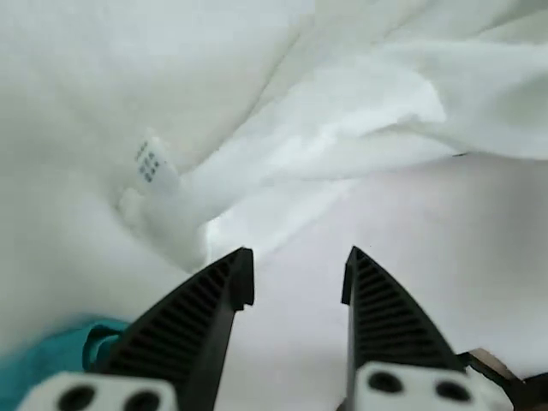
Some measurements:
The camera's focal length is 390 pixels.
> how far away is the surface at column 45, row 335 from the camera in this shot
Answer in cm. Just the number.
20.3
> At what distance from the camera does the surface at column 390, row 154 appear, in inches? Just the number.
6.4
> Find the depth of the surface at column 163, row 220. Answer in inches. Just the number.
6.7
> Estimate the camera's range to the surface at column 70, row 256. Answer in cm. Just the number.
17.8
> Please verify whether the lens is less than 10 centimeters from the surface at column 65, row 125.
No.
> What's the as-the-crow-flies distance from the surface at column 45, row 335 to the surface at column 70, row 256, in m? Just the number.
0.058
